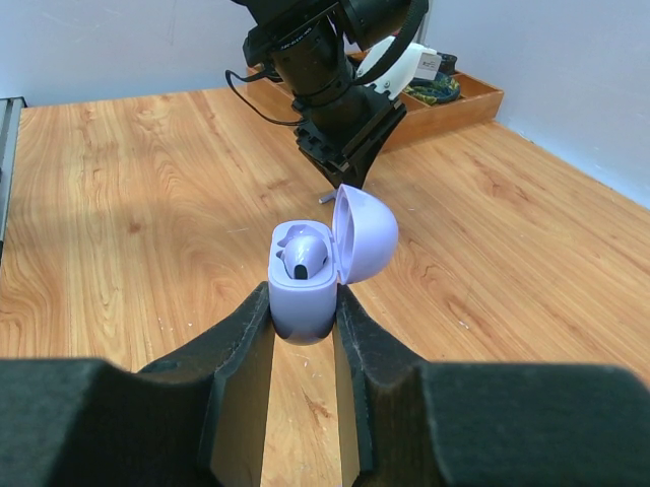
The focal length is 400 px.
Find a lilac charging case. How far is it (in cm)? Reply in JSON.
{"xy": [360, 240], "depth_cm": 10.7}
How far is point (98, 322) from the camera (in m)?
0.314
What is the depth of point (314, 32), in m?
0.287
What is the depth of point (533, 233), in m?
0.445
